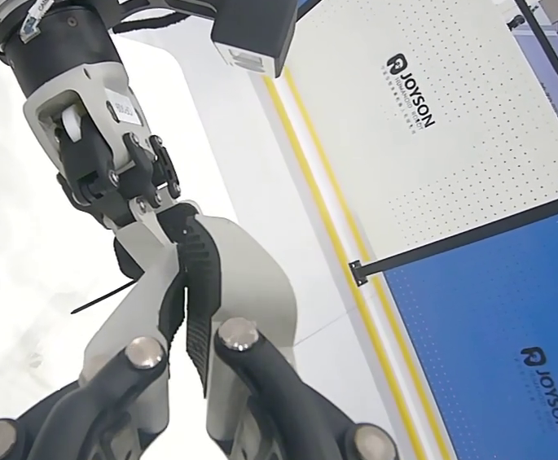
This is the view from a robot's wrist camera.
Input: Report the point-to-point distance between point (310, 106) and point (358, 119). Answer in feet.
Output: 0.8 feet
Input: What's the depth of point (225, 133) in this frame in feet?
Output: 5.5 feet
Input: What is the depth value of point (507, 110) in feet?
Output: 5.5 feet
